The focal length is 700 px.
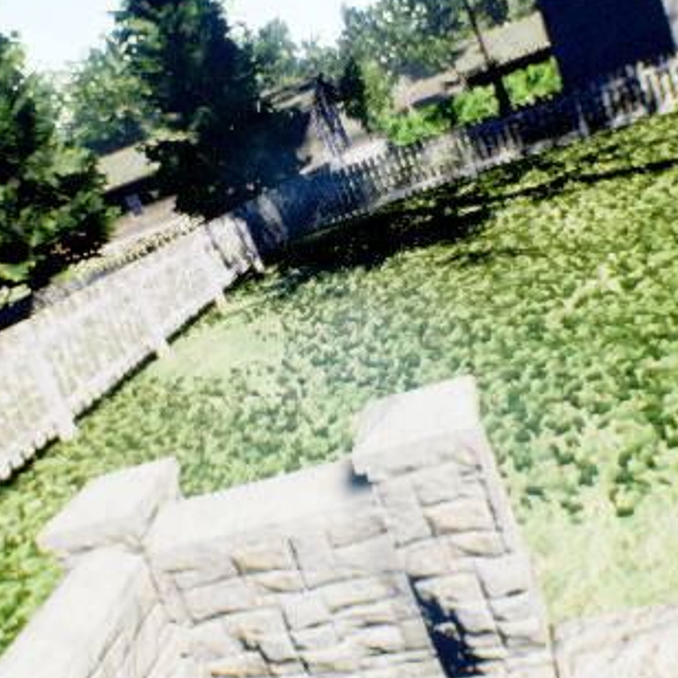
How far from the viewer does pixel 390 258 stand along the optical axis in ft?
36.2

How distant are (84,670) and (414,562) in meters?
1.17

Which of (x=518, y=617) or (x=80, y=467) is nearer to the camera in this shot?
(x=518, y=617)

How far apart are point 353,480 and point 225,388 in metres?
5.00

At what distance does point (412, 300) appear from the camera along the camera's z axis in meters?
8.29

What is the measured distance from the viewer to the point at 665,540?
3188 mm

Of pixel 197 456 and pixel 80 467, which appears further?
pixel 80 467

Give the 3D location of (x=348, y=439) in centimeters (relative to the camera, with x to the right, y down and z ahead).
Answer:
(6, 69, 525)

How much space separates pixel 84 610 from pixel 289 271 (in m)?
11.1

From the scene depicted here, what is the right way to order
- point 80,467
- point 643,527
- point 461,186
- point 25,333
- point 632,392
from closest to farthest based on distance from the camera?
1. point 643,527
2. point 632,392
3. point 80,467
4. point 25,333
5. point 461,186

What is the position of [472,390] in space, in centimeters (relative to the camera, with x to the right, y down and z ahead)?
(50, 18, 272)

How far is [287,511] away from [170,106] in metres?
21.1

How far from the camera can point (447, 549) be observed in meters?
2.65

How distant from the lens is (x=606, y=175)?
36.7 ft

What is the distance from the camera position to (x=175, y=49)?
19330 mm

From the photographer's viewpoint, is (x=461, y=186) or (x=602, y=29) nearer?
(x=461, y=186)

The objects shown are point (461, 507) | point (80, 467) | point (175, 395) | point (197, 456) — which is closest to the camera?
point (461, 507)

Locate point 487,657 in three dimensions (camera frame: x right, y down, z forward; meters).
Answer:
(0.54, 1.14, 2.77)

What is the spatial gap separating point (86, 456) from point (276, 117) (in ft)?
54.1

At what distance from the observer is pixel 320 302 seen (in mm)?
9965

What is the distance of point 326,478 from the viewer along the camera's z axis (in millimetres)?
2789

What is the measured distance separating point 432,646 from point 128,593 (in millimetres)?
1163

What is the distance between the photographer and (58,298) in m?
21.9
